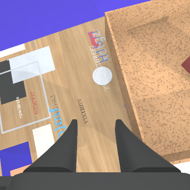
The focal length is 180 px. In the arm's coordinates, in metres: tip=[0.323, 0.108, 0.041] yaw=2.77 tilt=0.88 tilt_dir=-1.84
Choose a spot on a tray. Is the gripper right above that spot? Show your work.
Tray: at (162, 79)
Spot straight below the gripper: (98, 126)
Gap right in the image ~ 0.070 m
Gap up in the image ~ 0.047 m
Image right, in the arm's axes = (cos(yaw), sin(yaw)) = (cos(2.77), sin(2.77)) = (-0.932, 0.363)
Image up, in the arm's axes = (-sin(yaw), cos(yaw)) = (-0.363, -0.932)
Move = gap right * image right + gap up * image up = 0.070 * (-0.932, 0.363) + 0.047 * (-0.363, -0.932) = (-0.082, -0.018) m
New position = tip + move = (0.323, 0.108) + (-0.082, -0.018) = (0.241, 0.090) m
Distance to move = sqrt((-0.082)**2 + (-0.018)**2) = 0.084 m
Lined up (within 0.02 m)? 0.084 >= 0.02, so no
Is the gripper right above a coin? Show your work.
Coin: at (102, 75)
Spot straight below the gripper: (98, 126)
Gap right in the image ~ 0.007 m
Gap up in the image ~ 0.054 m
Image right, in the arm's axes = (cos(yaw), sin(yaw)) = (cos(2.77), sin(2.77)) = (-0.932, 0.363)
Image up, in the arm's axes = (-sin(yaw), cos(yaw)) = (-0.363, -0.932)
Move = gap right * image right + gap up * image up = 0.007 * (-0.932, 0.363) + 0.054 * (-0.363, -0.932) = (-0.026, -0.048) m
New position = tip + move = (0.323, 0.108) + (-0.026, -0.048) = (0.297, 0.060) m
Distance to move = sqrt((-0.026)**2 + (-0.048)**2) = 0.055 m
Lined up (within 0.02 m)? 0.055 >= 0.02, so no
